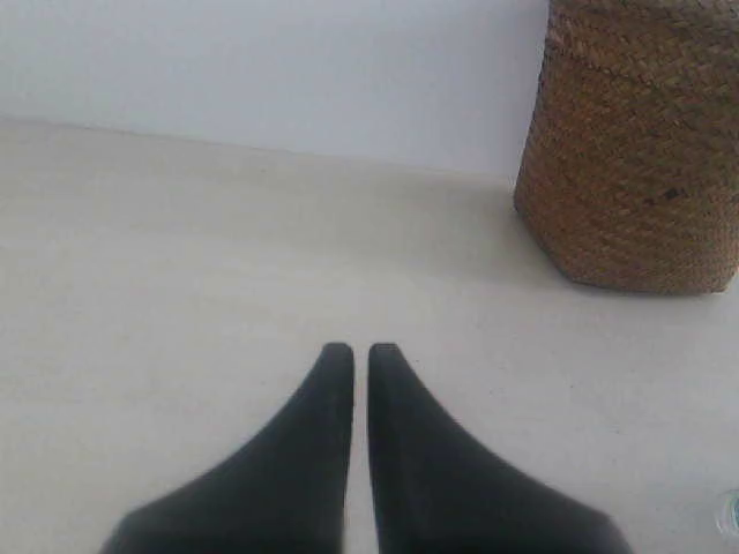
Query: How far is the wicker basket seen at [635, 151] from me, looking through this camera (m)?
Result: 0.432
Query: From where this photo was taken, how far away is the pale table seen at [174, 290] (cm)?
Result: 42.1
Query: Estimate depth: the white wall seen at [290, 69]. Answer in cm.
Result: 58.5
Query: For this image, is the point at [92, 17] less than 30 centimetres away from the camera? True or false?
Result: False
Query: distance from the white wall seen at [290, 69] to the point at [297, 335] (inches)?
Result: 12.2
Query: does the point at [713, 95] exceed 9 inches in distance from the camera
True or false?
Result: True
